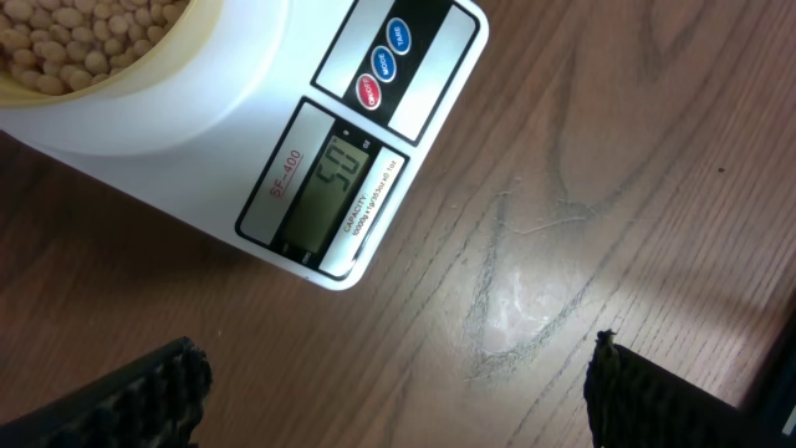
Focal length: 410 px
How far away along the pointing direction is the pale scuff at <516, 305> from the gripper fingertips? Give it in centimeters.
Around 10.9 cm forward.
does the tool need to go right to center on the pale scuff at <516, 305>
yep
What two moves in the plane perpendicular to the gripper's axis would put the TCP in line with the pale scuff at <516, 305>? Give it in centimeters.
Move 6.4 cm right and 6.5 cm down.
